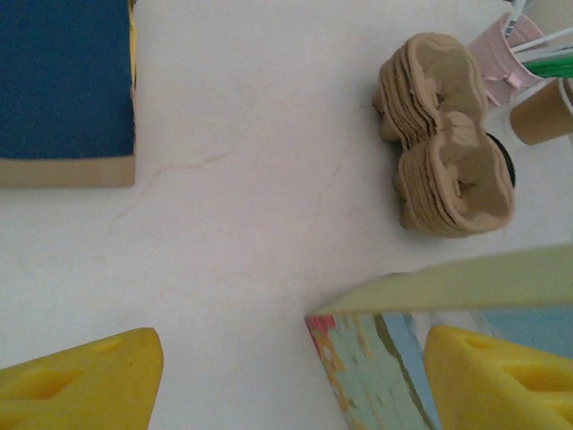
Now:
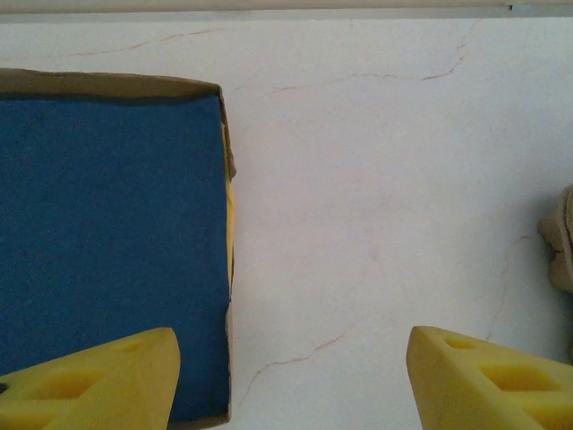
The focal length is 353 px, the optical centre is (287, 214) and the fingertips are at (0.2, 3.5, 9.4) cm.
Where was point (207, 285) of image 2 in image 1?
[112, 78]
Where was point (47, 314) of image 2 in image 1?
out of view
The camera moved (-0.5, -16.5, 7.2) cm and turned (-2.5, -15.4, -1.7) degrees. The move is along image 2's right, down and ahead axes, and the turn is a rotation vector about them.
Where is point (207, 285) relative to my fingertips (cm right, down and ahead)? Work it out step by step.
In image 1: (112, 78)
Lens distortion: small
Without the rotation = (112, 78) rotated by (2.5, 15.4, 1.7) degrees = (221, 69)
Shift in y = 69 − 285 = -216 px
Pixels from centre = 69 − 214 = -145 px
Depth = (focal length × move down − pixels from centre × move ahead) ÷ shift = (353 × (-16.5) − (-145) × 7.2) ÷ (-216) = (-5824.5 − (-1044)) ÷ (-216) = -4780.5 ÷ (-216) = 22.1 cm
Right of the camera = (x − centre x) × depth ÷ focal length = (207 − 287) × 22.1 ÷ 353 = -5.0 cm
Down from the camera = (y − centre y) × depth ÷ focal length = (285 − 214) × 22.1 ÷ 353 = 4.4 cm
Offset = (right, down, depth) − fingertips = (-5.0, 4.4, 22.1) − (0.2, 3.5, 9.4) = (-5.2, 0.9, 12.7) cm
Between the fingers? no
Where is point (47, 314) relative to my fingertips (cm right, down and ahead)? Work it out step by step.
In image 1: out of view, so can't triangulate
Depth ≈ 19.8 cm
Right of the camera ≈ -13.6 cm
Down from the camera ≈ 5.7 cm
Offset = (right, down, depth) − fingertips = (-13.6, 5.7, 19.8) − (0.2, 3.5, 9.4) = (-13.8, 2.2, 10.4) cm
Between the fingers? no
